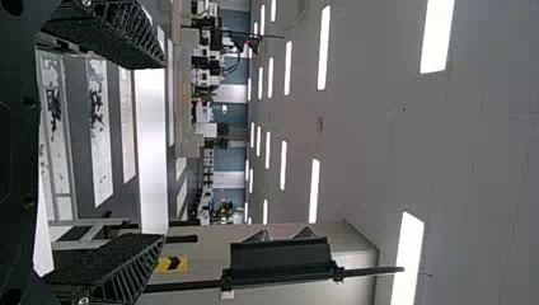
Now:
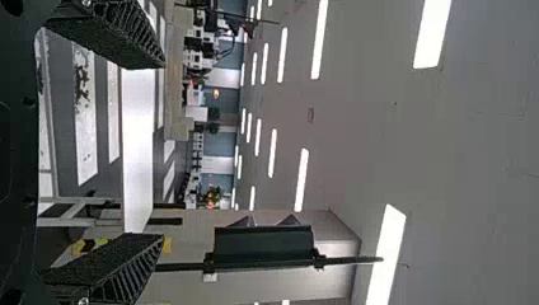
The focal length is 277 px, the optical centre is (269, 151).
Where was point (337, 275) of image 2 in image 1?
[357, 287]
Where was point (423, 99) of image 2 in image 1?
[433, 104]
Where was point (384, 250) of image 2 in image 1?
[404, 260]
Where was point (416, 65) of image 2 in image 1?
[422, 70]
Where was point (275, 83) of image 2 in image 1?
[282, 95]
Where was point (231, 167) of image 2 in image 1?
[243, 181]
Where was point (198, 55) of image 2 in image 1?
[206, 73]
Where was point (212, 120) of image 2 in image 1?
[222, 135]
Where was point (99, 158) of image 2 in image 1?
[114, 179]
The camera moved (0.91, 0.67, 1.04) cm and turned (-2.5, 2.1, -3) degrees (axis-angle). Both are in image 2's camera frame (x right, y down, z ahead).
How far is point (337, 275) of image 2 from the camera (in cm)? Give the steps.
In image 1: (357, 287)
Lens distortion: small
With the camera's turn undone = (357, 287) rotated by (2.5, -2.1, 3) degrees = (338, 275)
Shift in x = 338 − 337 = 1 px, too small to triangulate
Estimated depth ≈ 292.7 cm
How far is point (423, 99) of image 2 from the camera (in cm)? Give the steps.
In image 1: (433, 104)
Lens distortion: small
With the camera's turn undone = (433, 104) rotated by (2.5, -2.1, 3) degrees = (423, 101)
Shift in y = 101 − 99 = 2 px, too small to triangulate
Estimated depth ≈ 212.9 cm
